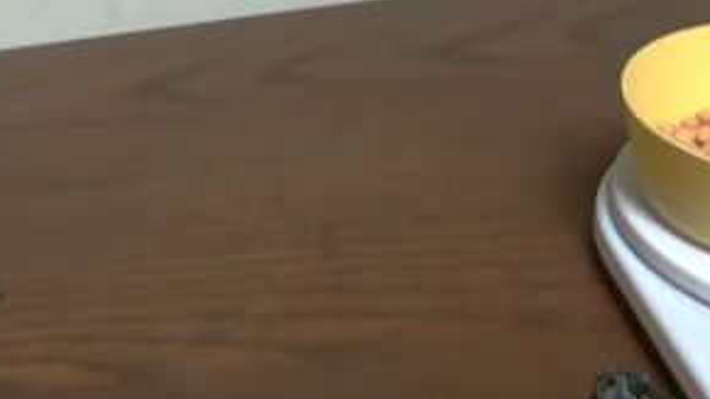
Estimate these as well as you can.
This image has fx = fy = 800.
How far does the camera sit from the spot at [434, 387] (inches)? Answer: 11.8 in
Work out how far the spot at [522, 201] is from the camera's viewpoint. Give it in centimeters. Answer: 38.6 cm
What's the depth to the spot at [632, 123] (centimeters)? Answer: 31.3 cm
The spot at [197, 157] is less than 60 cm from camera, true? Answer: yes
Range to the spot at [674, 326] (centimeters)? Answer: 29.9 cm
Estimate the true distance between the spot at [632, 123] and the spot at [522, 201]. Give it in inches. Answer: 3.2 in
